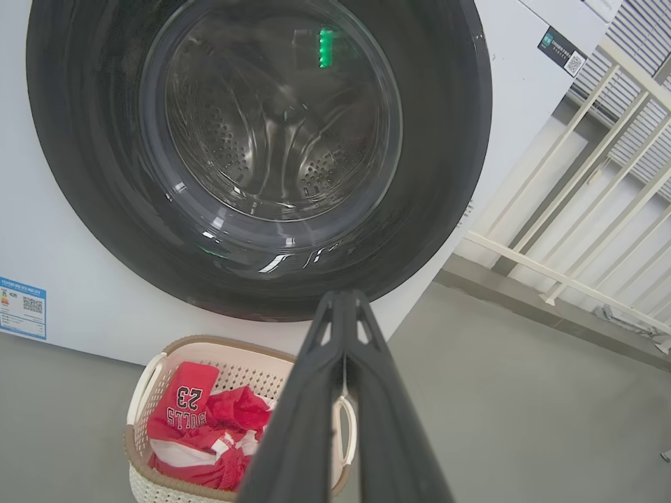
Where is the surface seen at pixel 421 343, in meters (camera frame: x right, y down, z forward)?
(0.261, 0.280, 1.042)

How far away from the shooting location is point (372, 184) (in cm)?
44.5

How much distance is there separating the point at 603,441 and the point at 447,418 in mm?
620

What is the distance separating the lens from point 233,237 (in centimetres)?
48.5

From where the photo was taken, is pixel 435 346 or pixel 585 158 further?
pixel 585 158

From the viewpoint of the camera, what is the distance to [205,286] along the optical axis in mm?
463

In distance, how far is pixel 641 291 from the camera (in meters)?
1.815

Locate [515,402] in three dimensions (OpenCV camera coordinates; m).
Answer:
(0.528, 0.446, 0.995)

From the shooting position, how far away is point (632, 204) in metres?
1.490

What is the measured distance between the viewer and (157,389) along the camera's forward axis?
1.553 ft

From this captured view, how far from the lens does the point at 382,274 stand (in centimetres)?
46.9

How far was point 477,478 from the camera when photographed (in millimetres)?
700

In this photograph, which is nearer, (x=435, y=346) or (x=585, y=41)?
(x=585, y=41)

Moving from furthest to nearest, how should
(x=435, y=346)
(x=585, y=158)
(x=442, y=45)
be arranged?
(x=585, y=158) → (x=435, y=346) → (x=442, y=45)

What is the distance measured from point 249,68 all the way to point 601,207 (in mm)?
1790

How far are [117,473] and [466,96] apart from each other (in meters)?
0.643

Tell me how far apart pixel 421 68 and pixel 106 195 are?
0.377 metres

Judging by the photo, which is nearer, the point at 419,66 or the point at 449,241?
the point at 419,66

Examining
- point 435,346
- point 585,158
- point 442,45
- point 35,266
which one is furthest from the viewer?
point 585,158

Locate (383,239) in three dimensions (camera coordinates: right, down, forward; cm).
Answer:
(6.3, -1.5, 45.2)

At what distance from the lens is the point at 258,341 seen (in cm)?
56.8

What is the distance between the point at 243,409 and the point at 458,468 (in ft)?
1.592

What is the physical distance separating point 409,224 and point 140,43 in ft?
1.180
